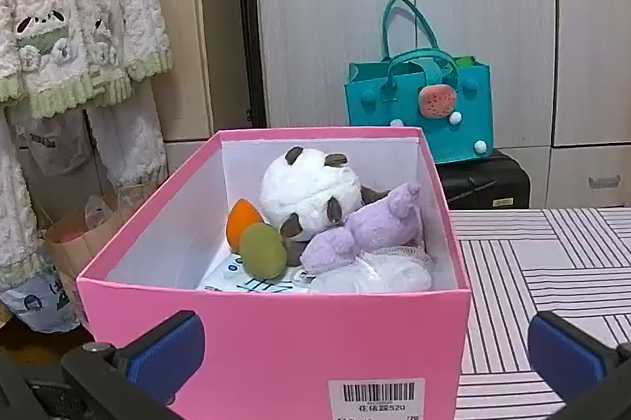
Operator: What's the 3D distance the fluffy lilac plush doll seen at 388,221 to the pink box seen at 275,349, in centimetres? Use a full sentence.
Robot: Measured in 3D, the distance from the fluffy lilac plush doll seen at 388,221 to the pink box seen at 275,349 is 16.5 cm.
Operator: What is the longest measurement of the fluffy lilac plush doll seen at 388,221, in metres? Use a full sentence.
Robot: From one end to the other, the fluffy lilac plush doll seen at 388,221 is roughly 0.099 m.
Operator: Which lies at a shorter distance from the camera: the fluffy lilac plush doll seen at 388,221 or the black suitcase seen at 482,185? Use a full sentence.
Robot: When the fluffy lilac plush doll seen at 388,221 and the black suitcase seen at 482,185 are compared by distance to the camera, the closer is the fluffy lilac plush doll.
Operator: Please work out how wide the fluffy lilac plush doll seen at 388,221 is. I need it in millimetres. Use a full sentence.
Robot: A gripper closing on the fluffy lilac plush doll seen at 388,221 needs an opening of about 33 mm.
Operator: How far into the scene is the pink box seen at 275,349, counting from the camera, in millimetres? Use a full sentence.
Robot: In camera coordinates, the pink box seen at 275,349 has a depth of 241 mm.
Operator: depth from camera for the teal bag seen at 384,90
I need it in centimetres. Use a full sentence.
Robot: The distance from the camera to the teal bag seen at 384,90 is 96.8 cm.
